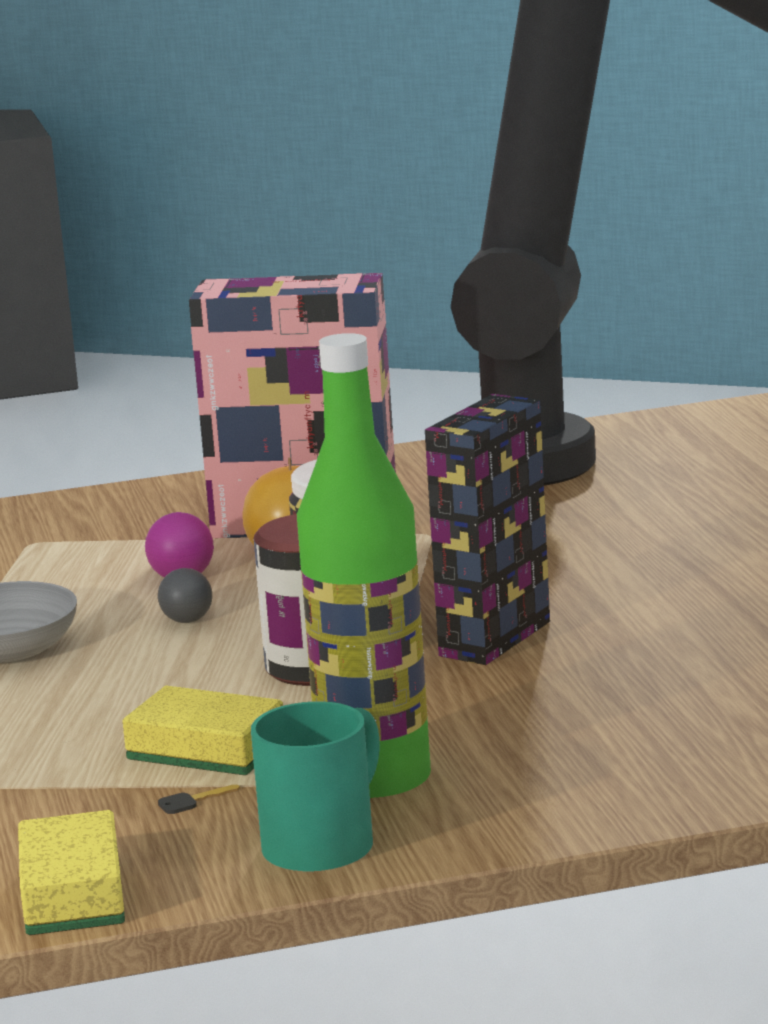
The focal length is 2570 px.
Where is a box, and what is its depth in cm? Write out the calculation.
Location: (488, 527)
Endpoints: (481, 400), (493, 659)
Size in the image = sqrt((493 - 481)^2 + (659 - 400)^2) = 259 px
True size ≈ 19.1 cm
Depth = focal length * true size / size in the image = 2570 * 19.1 / 259 = 189.5 cm
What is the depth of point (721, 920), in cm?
293.1
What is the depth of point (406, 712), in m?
1.677
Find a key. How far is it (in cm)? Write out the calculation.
Location: (189, 800)
Endpoints: (160, 807), (239, 787)
Size in the image = sqrt((239 - 160)^2 + (807 - 787)^2) = 81 px
True size ≈ 5.6 cm
Depth = focal length * true size / size in the image = 2570 * 5.6 / 81 = 177.7 cm
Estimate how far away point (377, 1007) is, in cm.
279.8
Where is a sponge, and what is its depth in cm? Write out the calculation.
Location: (70, 873)
Endpoints: (20, 878), (118, 866)
Size in the image = sqrt((118 - 20)^2 + (878 - 866)^2) = 99 px
True size ≈ 5.9 cm
Depth = focal length * true size / size in the image = 2570 * 5.9 / 99 = 153.2 cm
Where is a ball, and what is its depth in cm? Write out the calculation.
Location: (185, 595)
Endpoints: (165, 576), (203, 614)
Size in the image = sqrt((203 - 165)^2 + (614 - 576)^2) = 54 px
True size ≈ 4.2 cm
Depth = focal length * true size / size in the image = 2570 * 4.2 / 54 = 199.9 cm
